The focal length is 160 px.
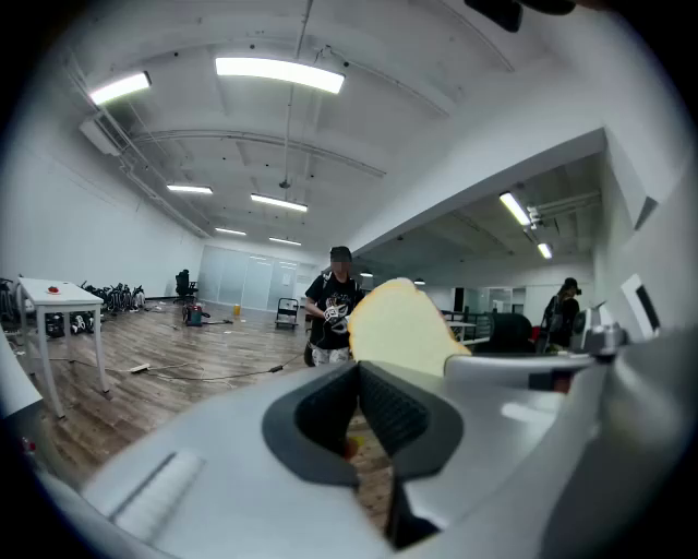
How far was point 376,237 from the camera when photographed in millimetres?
2910

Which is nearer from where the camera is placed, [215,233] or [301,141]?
[301,141]

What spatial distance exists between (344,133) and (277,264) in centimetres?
518.4

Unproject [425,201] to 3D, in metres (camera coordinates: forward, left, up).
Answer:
(1.790, -0.887, 0.942)

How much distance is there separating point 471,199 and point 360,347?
76.72 inches

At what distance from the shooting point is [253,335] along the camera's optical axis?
2.976 meters

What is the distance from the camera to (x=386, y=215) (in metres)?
2.646

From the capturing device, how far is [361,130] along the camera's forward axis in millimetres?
1965

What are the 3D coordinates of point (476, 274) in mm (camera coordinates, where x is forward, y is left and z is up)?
(4448, -3858, 144)

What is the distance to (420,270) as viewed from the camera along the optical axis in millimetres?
6102

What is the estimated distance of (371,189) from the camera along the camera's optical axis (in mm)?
3355

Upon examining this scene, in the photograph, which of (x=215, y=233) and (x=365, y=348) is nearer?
(x=365, y=348)

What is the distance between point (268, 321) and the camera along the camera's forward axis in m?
4.478

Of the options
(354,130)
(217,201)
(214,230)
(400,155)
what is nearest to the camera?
(354,130)

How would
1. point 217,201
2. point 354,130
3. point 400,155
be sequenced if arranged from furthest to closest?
point 217,201 > point 400,155 > point 354,130

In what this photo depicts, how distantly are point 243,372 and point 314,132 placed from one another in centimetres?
349.6

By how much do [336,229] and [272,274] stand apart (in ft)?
9.760

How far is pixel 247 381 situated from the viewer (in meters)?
1.454

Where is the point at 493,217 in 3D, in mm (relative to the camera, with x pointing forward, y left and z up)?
(2755, -2999, 1308)

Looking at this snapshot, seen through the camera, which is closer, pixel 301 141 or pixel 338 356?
pixel 338 356

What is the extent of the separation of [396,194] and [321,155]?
4.859 feet

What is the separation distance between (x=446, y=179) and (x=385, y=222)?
126.3 centimetres

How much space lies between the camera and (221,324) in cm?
310.6
